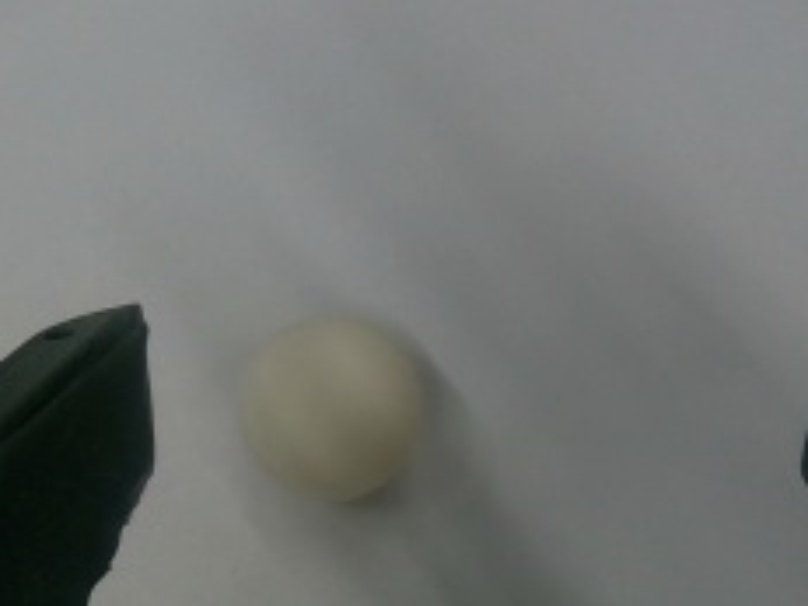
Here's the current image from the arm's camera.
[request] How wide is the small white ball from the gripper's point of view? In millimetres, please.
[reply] Approx. 39 mm
